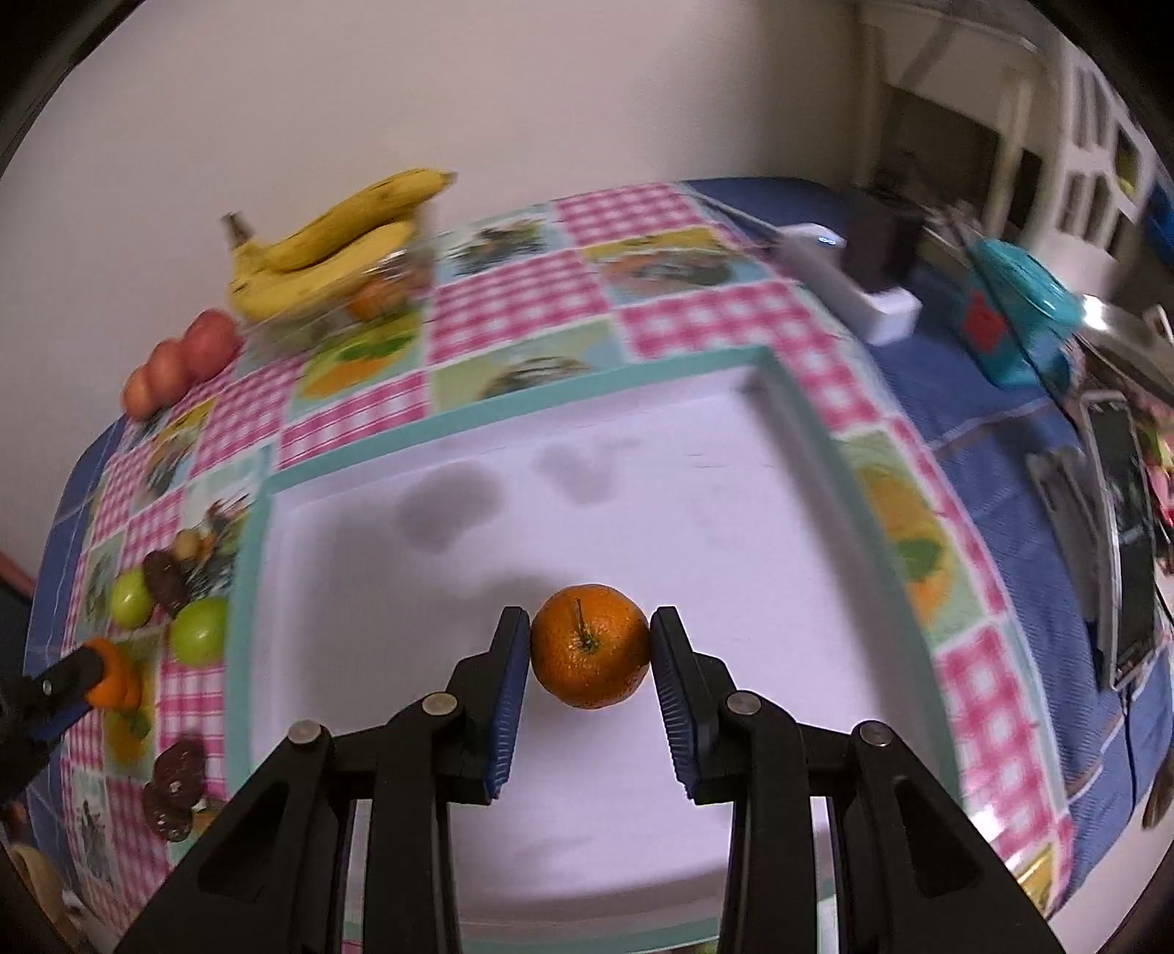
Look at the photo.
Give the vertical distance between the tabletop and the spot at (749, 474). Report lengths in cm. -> 0.0 centimetres
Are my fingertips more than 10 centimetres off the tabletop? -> no
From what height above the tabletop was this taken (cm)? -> 18.5 centimetres
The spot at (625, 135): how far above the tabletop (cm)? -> 4.1 centimetres
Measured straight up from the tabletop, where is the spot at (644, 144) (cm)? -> 2.7 centimetres
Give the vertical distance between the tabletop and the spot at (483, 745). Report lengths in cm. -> 10.8 centimetres
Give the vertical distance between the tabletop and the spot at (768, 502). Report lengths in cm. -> 0.0 centimetres
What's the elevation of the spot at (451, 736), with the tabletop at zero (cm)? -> 10.7 centimetres
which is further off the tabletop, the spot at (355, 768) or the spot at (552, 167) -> the spot at (355, 768)
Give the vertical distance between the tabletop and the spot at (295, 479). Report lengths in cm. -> 2.1 centimetres
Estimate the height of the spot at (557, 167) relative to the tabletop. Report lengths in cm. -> 1.8 centimetres
